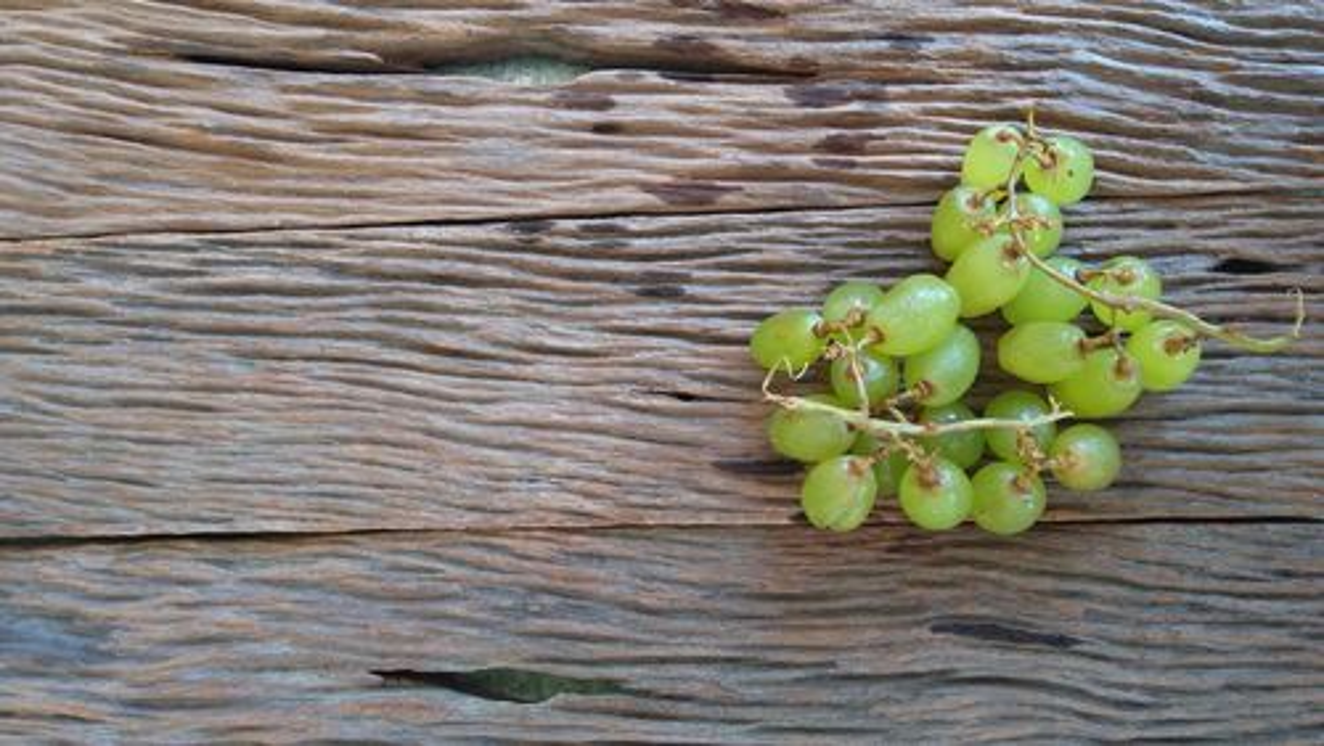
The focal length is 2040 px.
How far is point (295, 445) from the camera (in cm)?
59.3
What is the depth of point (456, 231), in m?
0.596
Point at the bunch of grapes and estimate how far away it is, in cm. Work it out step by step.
Location: (936, 355)
Edges: (803, 488), (1142, 260)
Span in the image = sqrt((1142 - 803)**2 + (488 - 260)**2) = 409 px
Physical span ~ 11.2 cm
Depth = focal length * physical span / span in the image = 2040 * 11.2 / 409 = 55.9 cm
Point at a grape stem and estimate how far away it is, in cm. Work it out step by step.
Location: (906, 424)
Edges: (763, 395), (1071, 416)
Span in the image = sqrt((1071 - 763)**2 + (416 - 395)**2) = 309 px
Physical span ~ 8.1 cm
Depth = focal length * physical span / span in the image = 2040 * 8.1 / 309 = 53.5 cm
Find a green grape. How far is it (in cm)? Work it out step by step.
Location: (1041, 350)
Edges: (999, 353), (1081, 347)
Span in the image = sqrt((1081 - 999)**2 + (353 - 347)**2) = 82 px
Physical span ~ 2.3 cm
Depth = focal length * physical span / span in the image = 2040 * 2.3 / 82 = 57.2 cm
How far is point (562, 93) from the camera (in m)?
0.599
